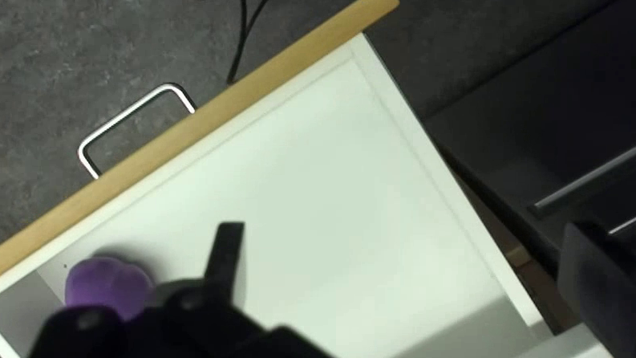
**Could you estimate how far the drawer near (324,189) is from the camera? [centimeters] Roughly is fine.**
52

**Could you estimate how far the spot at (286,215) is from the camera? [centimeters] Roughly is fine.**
53

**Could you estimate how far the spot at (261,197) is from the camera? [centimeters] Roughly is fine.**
52

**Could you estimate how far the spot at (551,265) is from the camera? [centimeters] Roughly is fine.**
50

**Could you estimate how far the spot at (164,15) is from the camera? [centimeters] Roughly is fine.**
115

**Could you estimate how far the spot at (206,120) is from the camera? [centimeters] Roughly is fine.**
42

